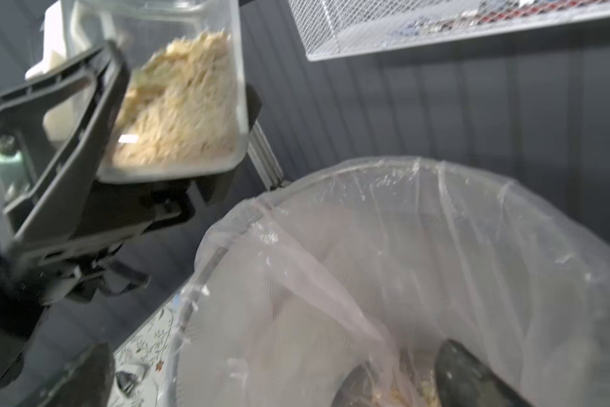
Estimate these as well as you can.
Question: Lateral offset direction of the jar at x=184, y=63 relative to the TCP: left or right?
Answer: left

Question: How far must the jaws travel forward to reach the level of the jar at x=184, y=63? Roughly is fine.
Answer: 7 cm

